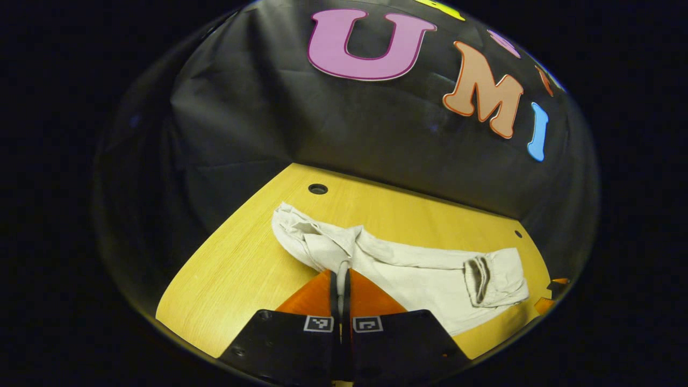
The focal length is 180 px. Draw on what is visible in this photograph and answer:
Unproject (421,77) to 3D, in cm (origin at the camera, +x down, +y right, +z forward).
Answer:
(-33.1, 18.8, 28.8)

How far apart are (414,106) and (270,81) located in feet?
1.256

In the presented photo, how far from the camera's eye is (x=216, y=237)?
9.33 inches

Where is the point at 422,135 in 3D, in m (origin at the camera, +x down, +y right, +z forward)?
(-0.187, 0.213, 0.401)

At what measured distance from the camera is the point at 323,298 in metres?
0.095

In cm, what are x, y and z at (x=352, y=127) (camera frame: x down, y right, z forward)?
(-20.9, 2.3, 42.2)

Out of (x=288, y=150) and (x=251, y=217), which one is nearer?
(x=251, y=217)

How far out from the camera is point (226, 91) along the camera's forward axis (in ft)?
1.024

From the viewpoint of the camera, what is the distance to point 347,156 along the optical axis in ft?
1.611

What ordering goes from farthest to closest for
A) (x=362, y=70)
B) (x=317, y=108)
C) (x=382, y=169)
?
1. (x=382, y=169)
2. (x=317, y=108)
3. (x=362, y=70)

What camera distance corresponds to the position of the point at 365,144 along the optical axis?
0.453 meters

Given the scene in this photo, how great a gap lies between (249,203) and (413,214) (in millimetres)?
405

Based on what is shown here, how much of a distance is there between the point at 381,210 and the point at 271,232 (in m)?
0.264

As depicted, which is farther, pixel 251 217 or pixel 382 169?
pixel 382 169

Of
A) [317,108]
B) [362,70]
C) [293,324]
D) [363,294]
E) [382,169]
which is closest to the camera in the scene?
[293,324]

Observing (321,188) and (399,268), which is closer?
(399,268)

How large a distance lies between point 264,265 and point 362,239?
164mm

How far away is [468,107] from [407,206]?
0.375 metres

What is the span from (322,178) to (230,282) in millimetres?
409

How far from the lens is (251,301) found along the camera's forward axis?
0.164 meters

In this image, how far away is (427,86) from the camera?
30.3cm

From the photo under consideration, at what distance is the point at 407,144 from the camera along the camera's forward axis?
0.429 metres

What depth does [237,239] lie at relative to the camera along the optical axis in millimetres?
250
